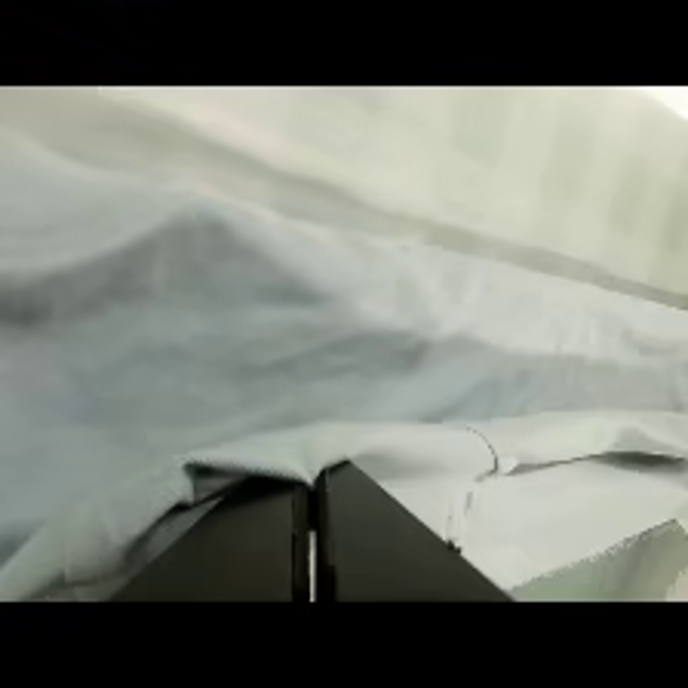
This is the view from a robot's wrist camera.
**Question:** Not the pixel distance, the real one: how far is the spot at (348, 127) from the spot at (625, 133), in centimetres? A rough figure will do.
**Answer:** 20 cm

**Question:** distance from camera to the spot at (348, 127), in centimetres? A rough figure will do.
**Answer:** 25 cm

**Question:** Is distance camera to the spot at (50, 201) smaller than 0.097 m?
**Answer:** no

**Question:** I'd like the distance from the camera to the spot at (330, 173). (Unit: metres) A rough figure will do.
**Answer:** 0.25 m

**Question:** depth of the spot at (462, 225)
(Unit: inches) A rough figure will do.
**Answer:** 12 in

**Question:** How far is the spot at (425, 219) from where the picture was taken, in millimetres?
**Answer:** 287 mm

